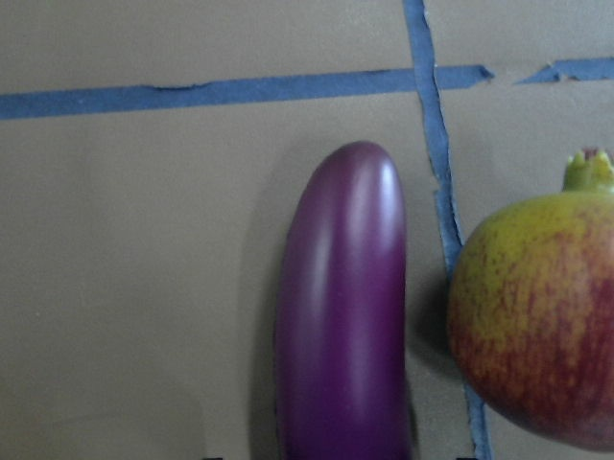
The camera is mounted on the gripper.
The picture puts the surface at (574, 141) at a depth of 19 cm.
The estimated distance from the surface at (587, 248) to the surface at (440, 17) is 12 cm.
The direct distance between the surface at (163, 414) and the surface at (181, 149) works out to 10 cm.
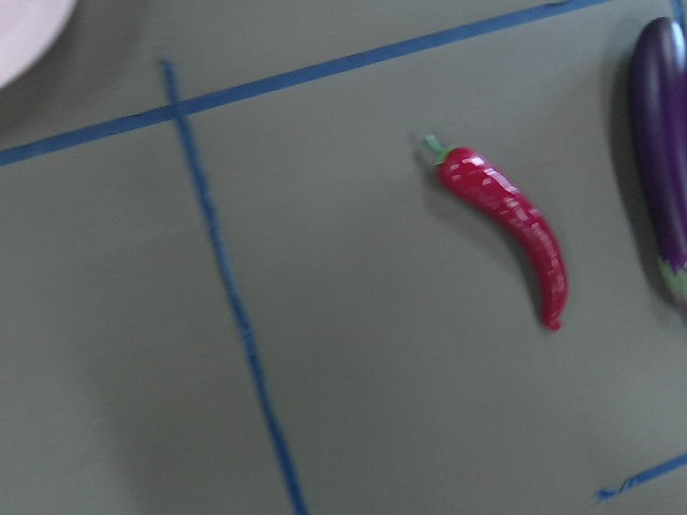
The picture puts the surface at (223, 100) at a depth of 36 cm.
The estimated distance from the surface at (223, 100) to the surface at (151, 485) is 29 cm.
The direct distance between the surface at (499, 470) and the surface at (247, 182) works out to 32 cm.
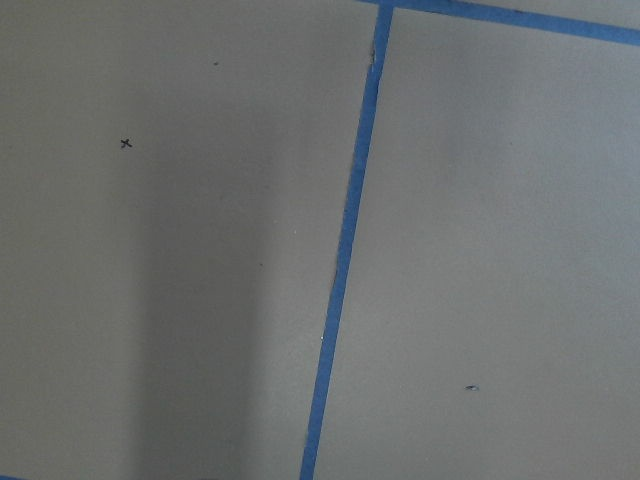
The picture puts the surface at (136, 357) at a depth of 34 cm.
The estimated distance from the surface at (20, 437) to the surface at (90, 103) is 26 cm.
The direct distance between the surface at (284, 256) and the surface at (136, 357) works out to 13 cm.
